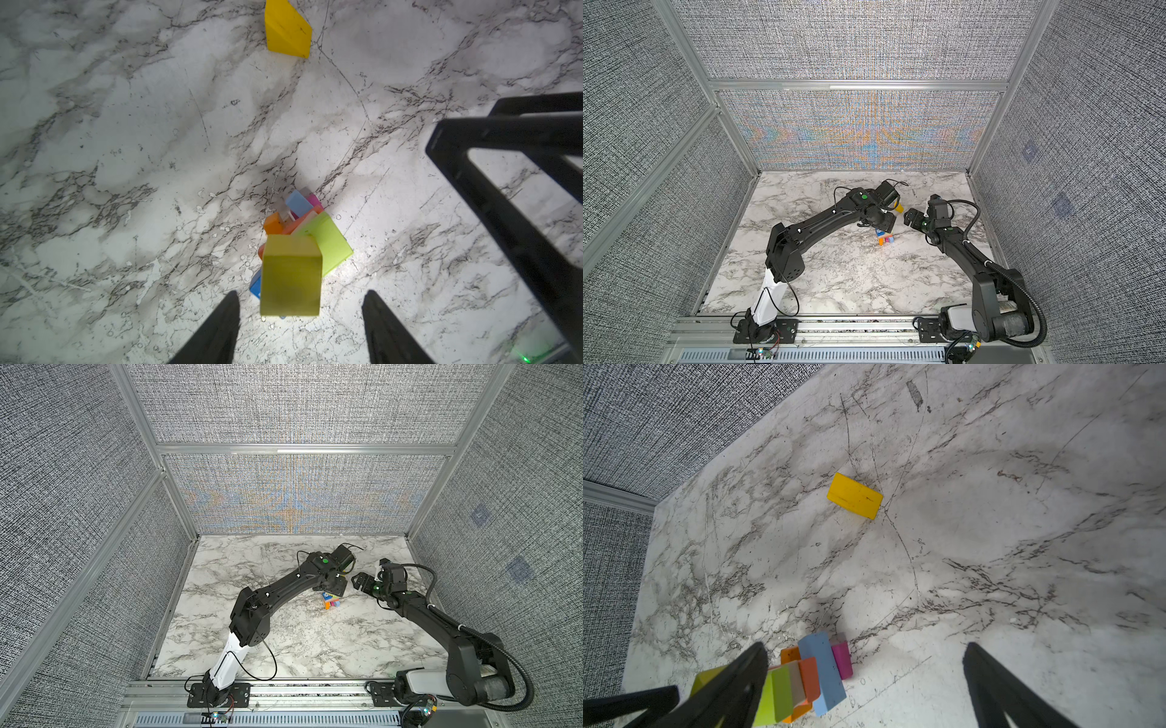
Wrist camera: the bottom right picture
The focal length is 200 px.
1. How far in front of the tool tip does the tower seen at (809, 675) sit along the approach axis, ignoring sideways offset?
Around 1.7 inches to go.
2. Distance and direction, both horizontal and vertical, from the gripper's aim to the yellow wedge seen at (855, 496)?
It needs 0.4 inches to the left and 1.0 inches up.
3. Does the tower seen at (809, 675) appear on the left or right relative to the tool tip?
Left, I think.
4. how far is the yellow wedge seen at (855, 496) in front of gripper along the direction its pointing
6.3 inches in the pointing direction.
